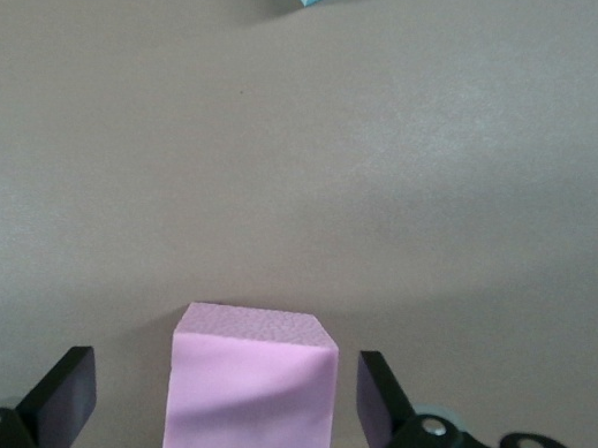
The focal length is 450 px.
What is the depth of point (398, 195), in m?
0.22
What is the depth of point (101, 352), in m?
0.21
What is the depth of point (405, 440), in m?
0.10
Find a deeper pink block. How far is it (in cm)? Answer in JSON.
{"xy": [252, 380], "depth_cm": 15.3}
